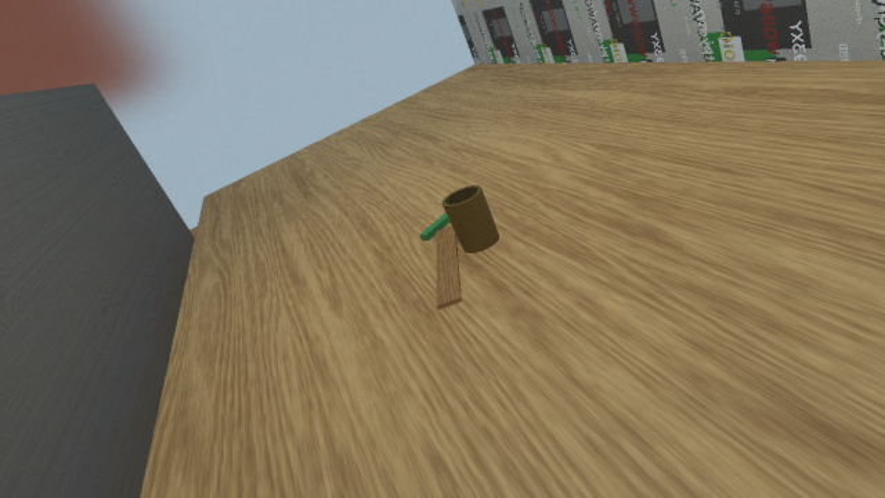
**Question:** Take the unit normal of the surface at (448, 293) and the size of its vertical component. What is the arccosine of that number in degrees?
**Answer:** 1 deg

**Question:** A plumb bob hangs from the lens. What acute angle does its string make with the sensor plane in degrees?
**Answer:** 23 deg

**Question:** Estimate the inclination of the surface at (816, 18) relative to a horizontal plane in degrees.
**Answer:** 90 deg

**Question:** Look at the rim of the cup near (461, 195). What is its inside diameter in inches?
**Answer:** 1.8 inches

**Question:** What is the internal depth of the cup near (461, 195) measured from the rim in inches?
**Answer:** 2.6 inches

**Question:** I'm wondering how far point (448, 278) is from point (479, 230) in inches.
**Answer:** 3.1 inches

